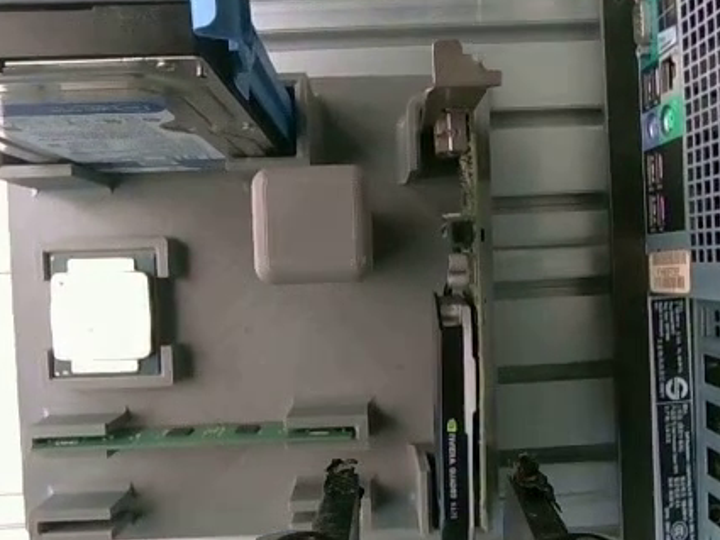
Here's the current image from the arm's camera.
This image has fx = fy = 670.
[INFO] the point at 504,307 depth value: 308 mm
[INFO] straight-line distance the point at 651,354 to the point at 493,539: 113 mm
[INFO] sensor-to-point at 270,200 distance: 166 mm
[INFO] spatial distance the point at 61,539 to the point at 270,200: 204 mm
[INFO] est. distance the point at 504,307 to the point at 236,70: 179 mm
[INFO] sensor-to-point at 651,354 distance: 290 mm
